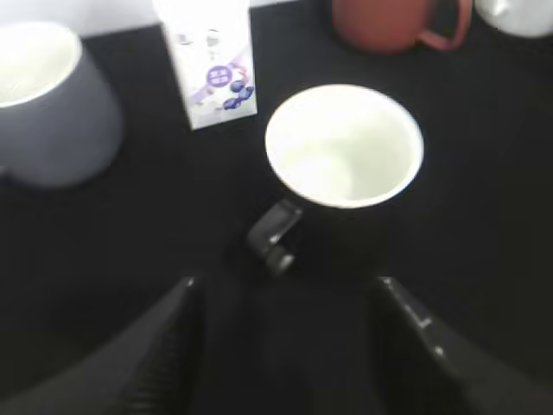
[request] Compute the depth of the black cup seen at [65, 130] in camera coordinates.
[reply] It's about 27.0 cm away.
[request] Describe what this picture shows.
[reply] Several cups and mugs and a small white carton with blueberries printed on it sit on a black surface, with dark gripper fingers at the bottom.
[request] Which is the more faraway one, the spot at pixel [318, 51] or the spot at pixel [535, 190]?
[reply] The spot at pixel [318, 51] is more distant.
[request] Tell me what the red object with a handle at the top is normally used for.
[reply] Holding drinks
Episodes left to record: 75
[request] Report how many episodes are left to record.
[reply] 75 episodes
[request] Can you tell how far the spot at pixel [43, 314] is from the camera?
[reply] I'd say 26.0 cm.
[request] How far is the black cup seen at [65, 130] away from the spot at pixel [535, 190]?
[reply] About 32.3 cm apart.
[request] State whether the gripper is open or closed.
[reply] Open
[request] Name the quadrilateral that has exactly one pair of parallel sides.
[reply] A trapezoid (trapezium)
